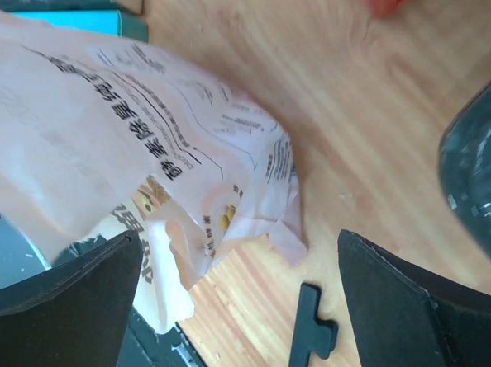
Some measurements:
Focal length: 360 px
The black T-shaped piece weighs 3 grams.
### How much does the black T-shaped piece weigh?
The black T-shaped piece weighs 3 grams.

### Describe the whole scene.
A gripper with two dark fingers is open over a light wood-look surface. A pale, crumpled piece of printed packaging fills much of the left side, with something teal behind it. A small black T-shaped piece lies near the bottom, a dark rounded object is at the right, and part of something red shows at the top.

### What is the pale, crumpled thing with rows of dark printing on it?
A crumpled bag or wrapper

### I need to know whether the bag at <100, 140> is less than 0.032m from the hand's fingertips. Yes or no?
no

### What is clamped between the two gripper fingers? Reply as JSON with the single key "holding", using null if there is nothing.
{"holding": null}

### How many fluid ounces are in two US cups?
16 fluid ounces

